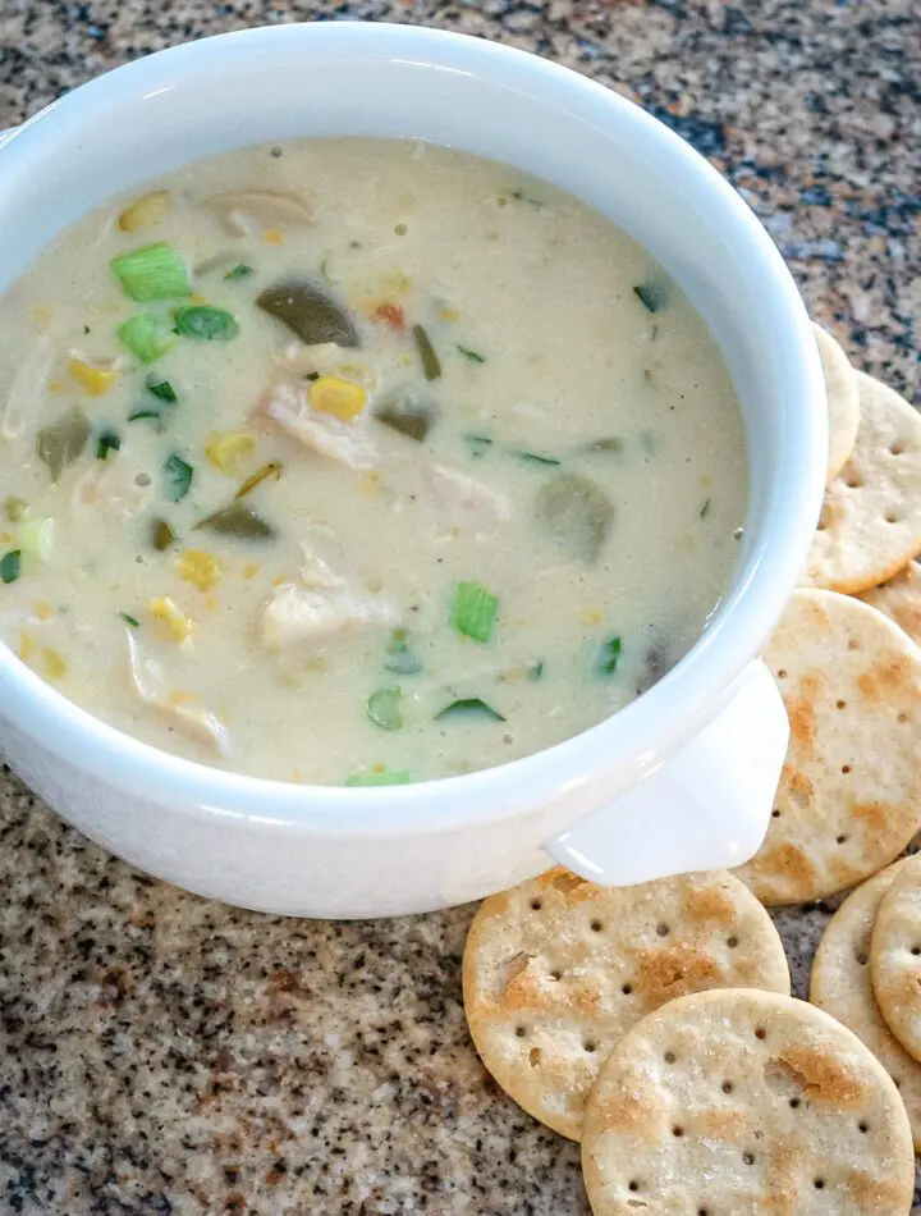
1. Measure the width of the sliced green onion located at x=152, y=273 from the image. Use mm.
13 millimetres
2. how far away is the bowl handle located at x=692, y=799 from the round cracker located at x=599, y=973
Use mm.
51 millimetres
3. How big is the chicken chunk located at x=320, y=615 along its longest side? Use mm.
20 millimetres
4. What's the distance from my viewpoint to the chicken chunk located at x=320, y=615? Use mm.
404 millimetres
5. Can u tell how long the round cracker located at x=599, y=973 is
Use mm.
50 millimetres
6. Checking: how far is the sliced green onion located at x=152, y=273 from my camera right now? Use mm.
436 millimetres
